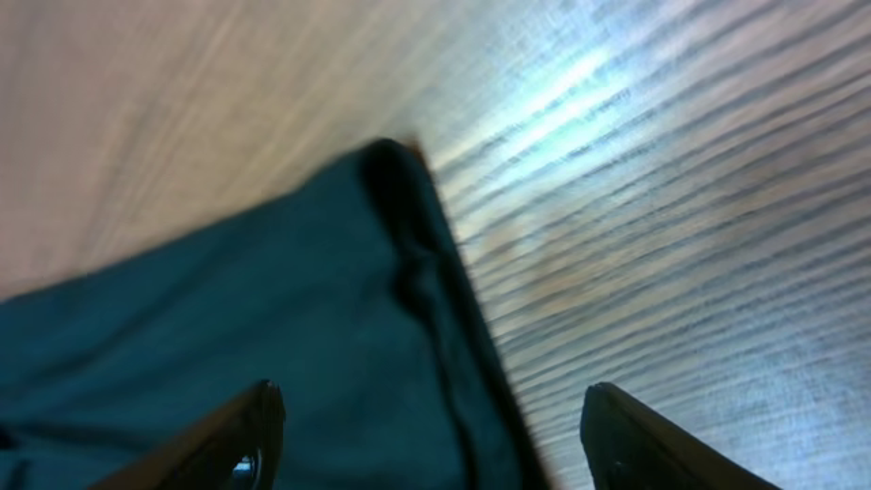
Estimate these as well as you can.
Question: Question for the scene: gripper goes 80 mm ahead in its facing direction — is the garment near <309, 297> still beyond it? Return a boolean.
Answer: True

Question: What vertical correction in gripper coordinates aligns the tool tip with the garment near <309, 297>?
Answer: 39 mm down

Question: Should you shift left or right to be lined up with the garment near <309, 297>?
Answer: Left

